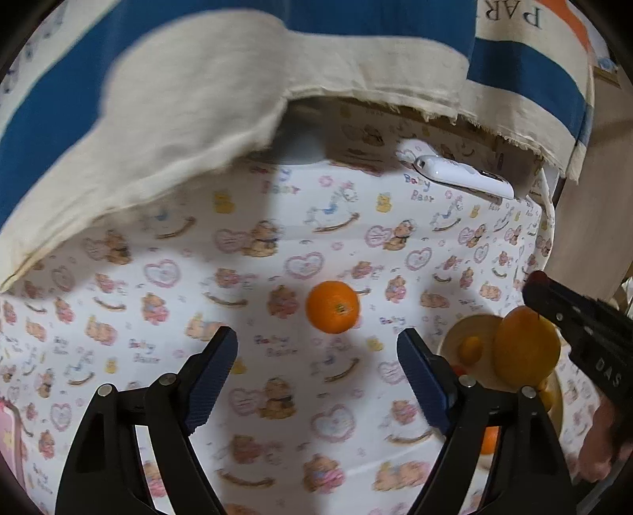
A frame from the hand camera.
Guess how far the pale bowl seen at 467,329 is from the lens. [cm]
Looks like 22.0 cm.
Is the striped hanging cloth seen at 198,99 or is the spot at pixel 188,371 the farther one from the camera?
The spot at pixel 188,371 is further away.
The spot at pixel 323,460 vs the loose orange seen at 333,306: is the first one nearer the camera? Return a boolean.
true
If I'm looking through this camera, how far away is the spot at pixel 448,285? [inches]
Somewhere near 11.8 in.
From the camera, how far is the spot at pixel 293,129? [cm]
It's roughly 16.3 cm from the lens.
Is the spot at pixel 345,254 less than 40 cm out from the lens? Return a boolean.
true
